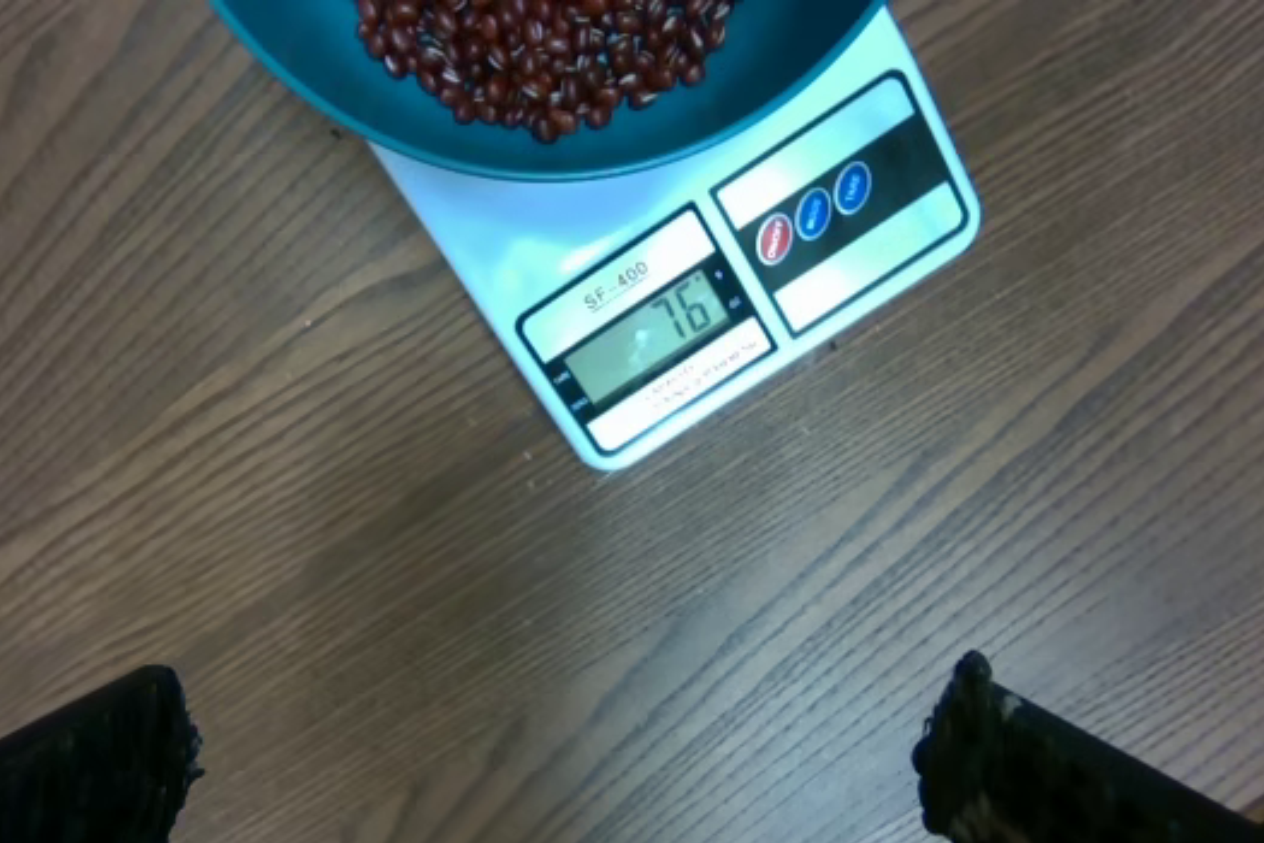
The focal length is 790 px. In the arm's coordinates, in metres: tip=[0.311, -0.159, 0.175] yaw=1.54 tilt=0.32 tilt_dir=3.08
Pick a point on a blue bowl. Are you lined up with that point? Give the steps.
Blue bowl: pixel (793, 34)
Going straight down, the gripper lands at: (566, 458)
Error right in the picture ≈ 0.053 m
Error up in the picture ≈ 0.117 m
Picture right, in the arm's axes = (cos(yaw), sin(yaw)) = (cos(1.54), sin(1.54)) = (0.031, 1.000)
Picture up, in the arm's axes = (-sin(yaw), cos(yaw)) = (-1.000, 0.031)
Move = error right × picture right + error up × picture up = 0.053 × (0.031, 1.000) + 0.117 × (-1.000, 0.031) = (-0.115, 0.057) m
Target = tip + move = (0.311, -0.159) + (-0.115, 0.057) = (0.196, -0.102) m
Distance to move = √((-0.115)² + 0.057²) = 0.128 m
Lined up (within 0.02 m)? 0.128 ≥ 0.02, so no
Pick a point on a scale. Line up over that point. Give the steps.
Scale: pixel (663, 278)
Going straight down, the gripper lands at: (566, 458)
Error right in the picture ≈ 0.030 m
Error up in the picture ≈ 0.062 m
Picture right, in the arm's axes = (cos(yaw), sin(yaw)) = (cos(1.54), sin(1.54)) = (0.031, 1.000)
Picture up, in the arm's axes = (-sin(yaw), cos(yaw)) = (-1.000, 0.031)
Move = error right × picture right + error up × picture up = 0.030 × (0.031, 1.000) + 0.062 × (-1.000, 0.031) = (-0.061, 0.032) m
Target = tip + move = (0.311, -0.159) + (-0.061, 0.032) = (0.250, -0.127) m
Distance to move = √((-0.061)² + 0.032²) = 0.069 m
Lined up already (within 0.02 m)? 0.069 ≥ 0.02, so no
